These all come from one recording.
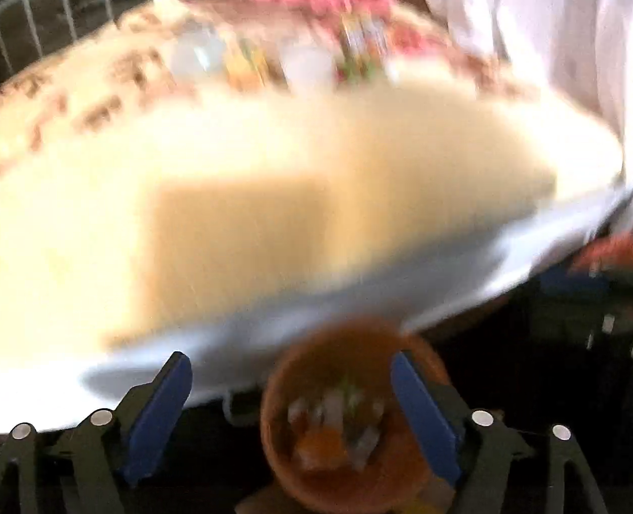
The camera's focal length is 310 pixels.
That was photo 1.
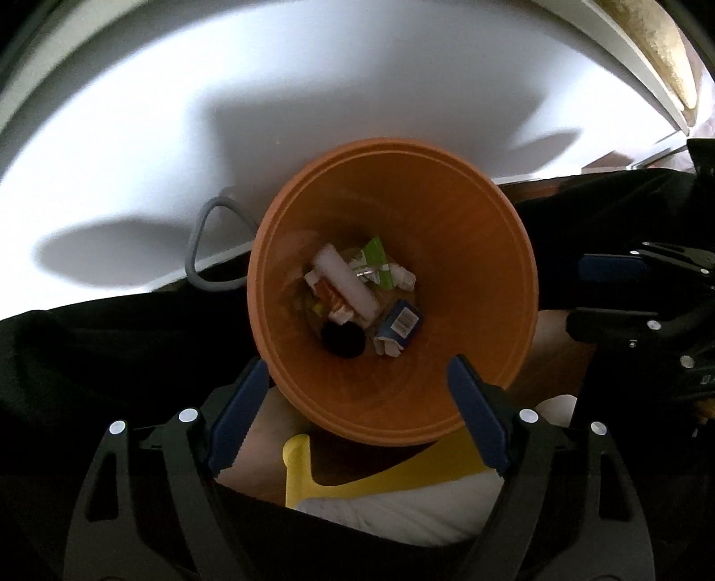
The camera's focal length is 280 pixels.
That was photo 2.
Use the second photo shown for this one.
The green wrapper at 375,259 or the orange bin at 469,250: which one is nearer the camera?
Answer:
the orange bin
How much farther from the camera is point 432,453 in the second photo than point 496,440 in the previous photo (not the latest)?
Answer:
0.184 m
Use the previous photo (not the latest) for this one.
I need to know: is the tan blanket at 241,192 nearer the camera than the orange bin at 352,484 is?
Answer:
yes
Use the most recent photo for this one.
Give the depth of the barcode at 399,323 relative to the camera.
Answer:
0.402 m
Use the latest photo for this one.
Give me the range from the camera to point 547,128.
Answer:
0.234 m
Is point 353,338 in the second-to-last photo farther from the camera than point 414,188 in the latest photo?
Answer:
yes
